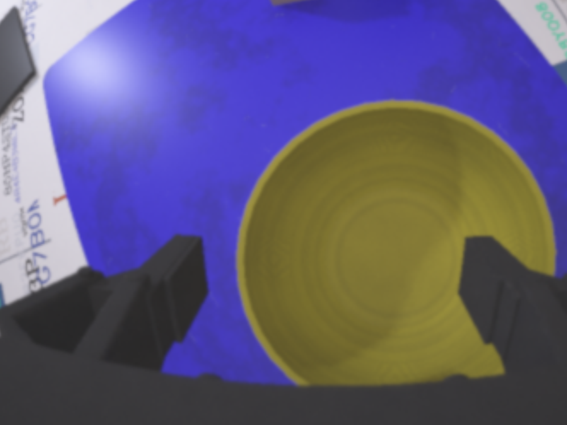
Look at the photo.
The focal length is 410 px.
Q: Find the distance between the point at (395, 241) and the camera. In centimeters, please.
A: Roughly 18.1 centimeters.
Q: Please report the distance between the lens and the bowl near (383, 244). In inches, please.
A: It's 7.2 inches away.
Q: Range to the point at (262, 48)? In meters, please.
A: The point at (262, 48) sits about 0.215 meters away.
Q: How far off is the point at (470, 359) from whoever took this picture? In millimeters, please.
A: 146 millimeters from the camera.
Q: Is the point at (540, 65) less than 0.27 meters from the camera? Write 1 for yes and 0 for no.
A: 1
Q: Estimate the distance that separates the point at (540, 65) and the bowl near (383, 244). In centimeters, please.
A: Just about 12.5 centimeters.
